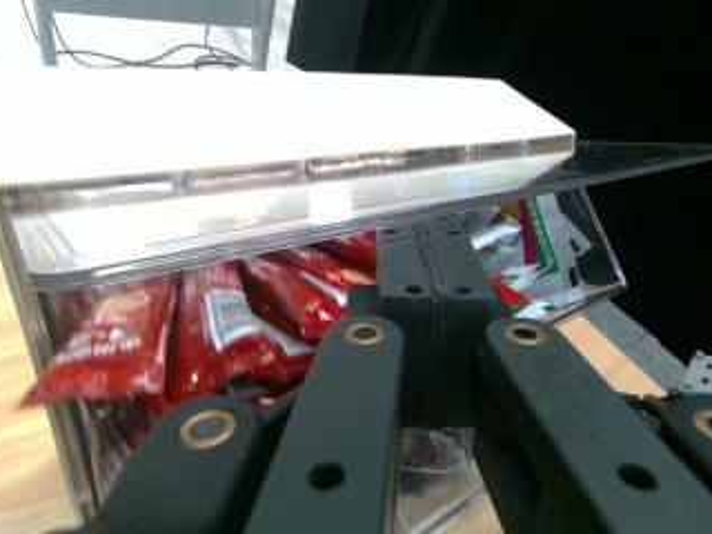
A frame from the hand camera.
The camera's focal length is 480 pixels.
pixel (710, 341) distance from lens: 1.206 m.
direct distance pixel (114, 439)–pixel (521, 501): 0.092 m.
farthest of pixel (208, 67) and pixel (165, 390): Pixel (208, 67).
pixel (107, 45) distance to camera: 2.045 m.
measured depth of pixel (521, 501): 0.065 m.
